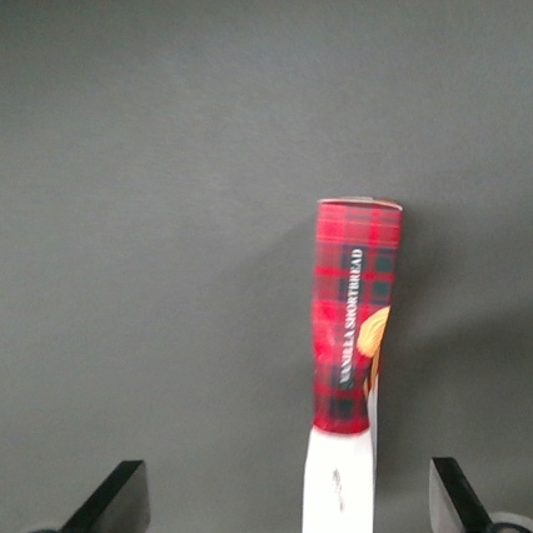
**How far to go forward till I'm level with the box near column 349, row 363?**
3.4 inches

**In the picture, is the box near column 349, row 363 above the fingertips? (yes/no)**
Yes

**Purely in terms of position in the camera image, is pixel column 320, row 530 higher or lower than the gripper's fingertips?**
Lower

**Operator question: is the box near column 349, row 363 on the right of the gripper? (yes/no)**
Yes

